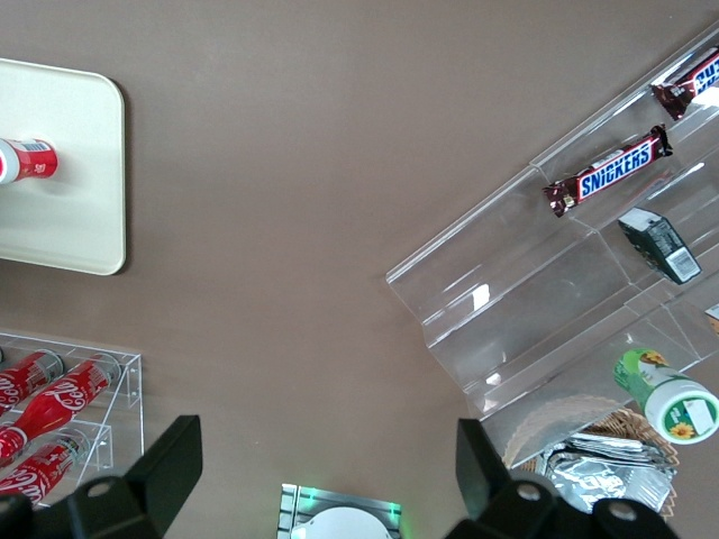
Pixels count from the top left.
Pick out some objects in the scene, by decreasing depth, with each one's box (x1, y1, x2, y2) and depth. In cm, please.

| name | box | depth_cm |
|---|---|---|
| clear plastic display rack | [386, 22, 719, 465] | 60.0 |
| snickers chocolate bar | [543, 125, 673, 217] | 50.0 |

